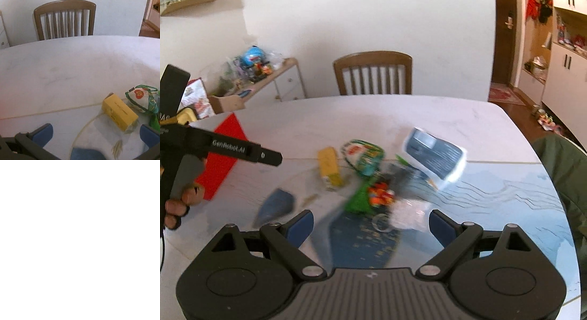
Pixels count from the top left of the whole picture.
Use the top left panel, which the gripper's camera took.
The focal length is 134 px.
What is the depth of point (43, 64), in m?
0.342
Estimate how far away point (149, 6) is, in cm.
231.0
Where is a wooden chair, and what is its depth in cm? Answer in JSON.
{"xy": [66, 20], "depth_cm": 88.2}
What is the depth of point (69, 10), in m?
0.828
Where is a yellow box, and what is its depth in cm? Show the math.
Location: (119, 113)
Endpoints: (105, 98), (131, 125)
Span in the image = √((131 − 105)² + (125 − 98)²) = 37 px
Actual span ≈ 7.0 cm
Depth = focal length × actual span ÷ span in the image = 134 × 7.0 ÷ 37 = 25.4 cm
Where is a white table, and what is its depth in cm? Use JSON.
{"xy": [64, 64], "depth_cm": 34.6}
